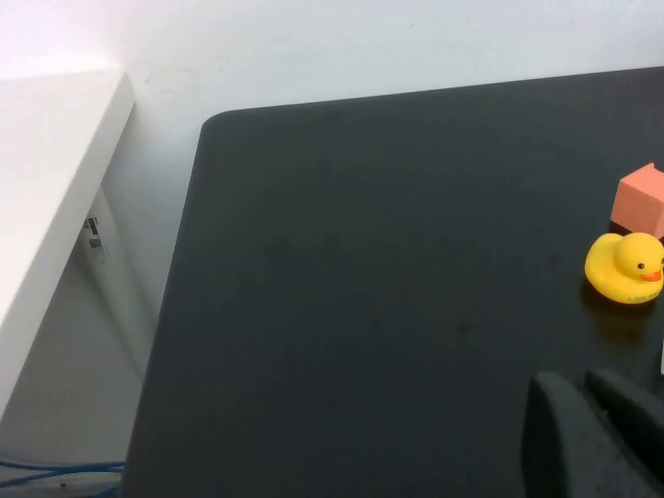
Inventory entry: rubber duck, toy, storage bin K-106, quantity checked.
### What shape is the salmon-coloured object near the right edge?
It looks like a block with flat faces, much like a cube.

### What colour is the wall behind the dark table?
The wall is white.

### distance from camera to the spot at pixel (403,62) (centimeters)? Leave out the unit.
71.4

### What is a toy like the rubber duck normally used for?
Playing with at bath time

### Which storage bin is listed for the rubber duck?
Bin K-106

